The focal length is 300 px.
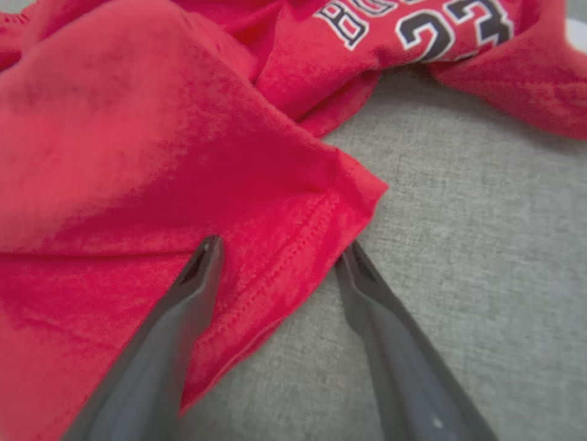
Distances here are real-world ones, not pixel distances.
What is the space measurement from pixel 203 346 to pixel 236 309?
0.014 metres

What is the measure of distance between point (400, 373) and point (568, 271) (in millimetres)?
62

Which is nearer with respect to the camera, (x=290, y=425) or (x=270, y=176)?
(x=290, y=425)

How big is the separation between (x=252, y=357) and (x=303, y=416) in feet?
0.064

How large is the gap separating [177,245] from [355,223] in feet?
0.194

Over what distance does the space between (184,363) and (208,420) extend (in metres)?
0.019

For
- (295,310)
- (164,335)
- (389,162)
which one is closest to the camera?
(164,335)

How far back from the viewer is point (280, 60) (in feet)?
0.322

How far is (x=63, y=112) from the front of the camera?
3.43 inches

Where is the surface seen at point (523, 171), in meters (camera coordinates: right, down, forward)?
(0.076, -0.016, 0.105)

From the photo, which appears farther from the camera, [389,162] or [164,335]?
[389,162]

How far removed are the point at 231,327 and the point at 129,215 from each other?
1.89 inches

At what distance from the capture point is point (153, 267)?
0.098 meters

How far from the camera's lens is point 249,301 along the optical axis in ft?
0.299

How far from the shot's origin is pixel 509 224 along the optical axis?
9.7cm

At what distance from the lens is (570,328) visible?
8.4 cm

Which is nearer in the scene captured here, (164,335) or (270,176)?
(164,335)

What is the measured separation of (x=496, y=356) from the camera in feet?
0.268

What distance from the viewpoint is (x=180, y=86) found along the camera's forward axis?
3.22 inches

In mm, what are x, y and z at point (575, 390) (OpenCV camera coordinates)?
(70, 42, 78)

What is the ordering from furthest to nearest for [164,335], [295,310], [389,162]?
[389,162] > [295,310] > [164,335]

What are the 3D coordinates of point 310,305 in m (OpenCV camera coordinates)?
(0.005, 0.025, 0.089)

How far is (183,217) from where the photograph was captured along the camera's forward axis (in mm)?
99
